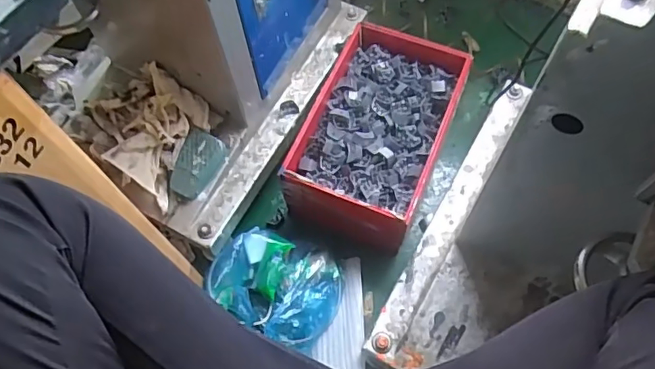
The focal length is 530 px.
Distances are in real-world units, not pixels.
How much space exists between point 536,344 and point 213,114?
71.4 cm

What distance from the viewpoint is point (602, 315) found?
39.8cm

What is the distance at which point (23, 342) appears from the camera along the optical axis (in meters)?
0.284

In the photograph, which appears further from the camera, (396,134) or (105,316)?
(396,134)

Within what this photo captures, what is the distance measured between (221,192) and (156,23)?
1.337 ft

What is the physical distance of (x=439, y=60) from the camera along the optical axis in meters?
1.021

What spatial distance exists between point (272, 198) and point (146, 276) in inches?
27.24

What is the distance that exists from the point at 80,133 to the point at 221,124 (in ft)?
0.886

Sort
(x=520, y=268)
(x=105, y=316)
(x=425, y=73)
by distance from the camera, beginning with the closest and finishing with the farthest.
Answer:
1. (x=105, y=316)
2. (x=520, y=268)
3. (x=425, y=73)

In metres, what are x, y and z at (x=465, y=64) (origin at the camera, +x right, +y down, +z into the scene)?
(0.254, -0.221, 0.980)

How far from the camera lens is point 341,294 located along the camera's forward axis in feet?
3.149

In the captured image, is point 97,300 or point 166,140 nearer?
point 97,300

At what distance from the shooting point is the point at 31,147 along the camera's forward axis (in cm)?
46.1

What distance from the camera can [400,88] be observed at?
101.3cm

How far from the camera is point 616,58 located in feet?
1.354

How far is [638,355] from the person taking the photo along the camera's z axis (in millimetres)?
353

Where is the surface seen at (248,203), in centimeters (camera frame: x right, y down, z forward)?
(-14.6, 3.5, 99.0)

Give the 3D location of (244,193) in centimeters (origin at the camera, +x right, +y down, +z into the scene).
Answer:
(-15.1, 1.7, 97.2)

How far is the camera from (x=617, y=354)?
0.361 meters

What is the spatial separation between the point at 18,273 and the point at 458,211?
2.480 feet

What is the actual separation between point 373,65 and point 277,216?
0.347 metres

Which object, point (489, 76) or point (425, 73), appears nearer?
point (425, 73)

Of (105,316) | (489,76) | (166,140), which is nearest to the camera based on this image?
(105,316)
